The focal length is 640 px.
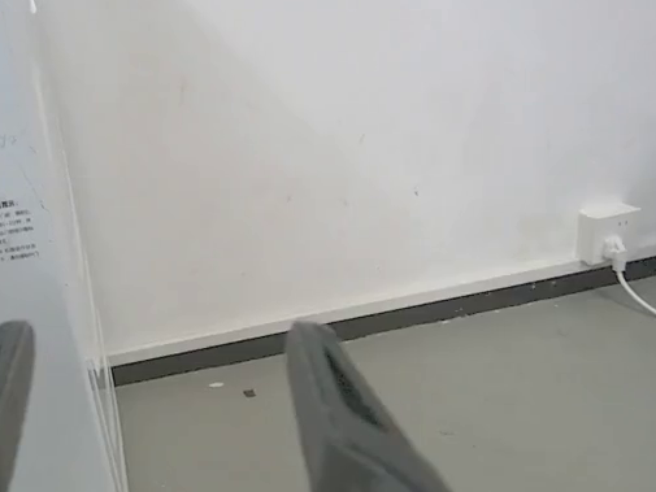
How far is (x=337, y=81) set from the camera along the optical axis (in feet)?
3.395

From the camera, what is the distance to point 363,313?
1.165 meters

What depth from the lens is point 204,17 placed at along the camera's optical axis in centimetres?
92.7

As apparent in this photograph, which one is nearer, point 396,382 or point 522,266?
point 396,382

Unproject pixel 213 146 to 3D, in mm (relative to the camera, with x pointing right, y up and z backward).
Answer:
(-172, 153, -985)

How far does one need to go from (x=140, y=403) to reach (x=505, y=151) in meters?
0.739

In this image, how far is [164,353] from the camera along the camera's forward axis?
1051 mm

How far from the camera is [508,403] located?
3.317 ft

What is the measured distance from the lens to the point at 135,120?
0.928 m

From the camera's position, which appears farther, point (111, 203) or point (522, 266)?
point (522, 266)

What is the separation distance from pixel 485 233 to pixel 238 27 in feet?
1.860

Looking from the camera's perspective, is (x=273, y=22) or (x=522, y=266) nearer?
(x=273, y=22)

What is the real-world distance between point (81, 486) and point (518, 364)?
0.777 metres

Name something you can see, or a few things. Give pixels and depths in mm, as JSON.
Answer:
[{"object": "white wall", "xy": [360, 38], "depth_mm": 1028}, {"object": "wall socket", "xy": [604, 229], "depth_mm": 1288}]

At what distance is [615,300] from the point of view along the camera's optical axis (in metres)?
1.288

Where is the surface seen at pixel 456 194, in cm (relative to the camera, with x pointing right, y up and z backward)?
(20.7, 8.3, -118.3)

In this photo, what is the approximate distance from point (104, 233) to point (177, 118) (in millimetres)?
207

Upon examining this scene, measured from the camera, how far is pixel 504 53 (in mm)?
1129
